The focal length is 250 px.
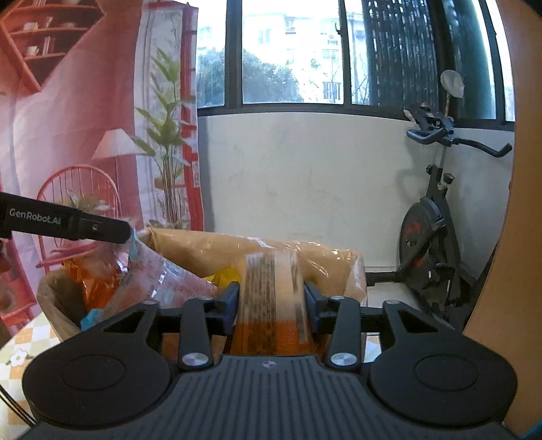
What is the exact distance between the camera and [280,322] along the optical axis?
0.329 feet

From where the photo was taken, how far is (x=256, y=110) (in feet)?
4.81

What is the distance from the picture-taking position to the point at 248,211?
1.61m

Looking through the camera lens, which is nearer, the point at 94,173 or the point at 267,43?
the point at 94,173

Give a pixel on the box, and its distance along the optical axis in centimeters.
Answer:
(217, 247), 30.6 centimeters

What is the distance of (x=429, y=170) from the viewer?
1.05 meters

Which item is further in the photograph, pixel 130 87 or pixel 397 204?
pixel 397 204

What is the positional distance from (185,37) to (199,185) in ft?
2.88

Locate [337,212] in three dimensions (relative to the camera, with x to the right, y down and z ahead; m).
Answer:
(0.432, -0.078, 1.535)

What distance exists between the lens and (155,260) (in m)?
0.18

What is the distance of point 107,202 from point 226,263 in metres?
0.94

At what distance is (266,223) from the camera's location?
63.74 inches

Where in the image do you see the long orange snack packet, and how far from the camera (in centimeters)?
(271,305), 10.9 centimeters

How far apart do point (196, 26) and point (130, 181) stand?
0.99m

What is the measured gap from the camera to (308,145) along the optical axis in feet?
4.71

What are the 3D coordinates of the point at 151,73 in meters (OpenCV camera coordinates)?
(-0.571, -0.745, 0.980)

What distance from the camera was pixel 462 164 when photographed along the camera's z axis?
108.6 cm

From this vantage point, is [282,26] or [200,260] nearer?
[200,260]

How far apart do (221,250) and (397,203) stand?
1457 mm
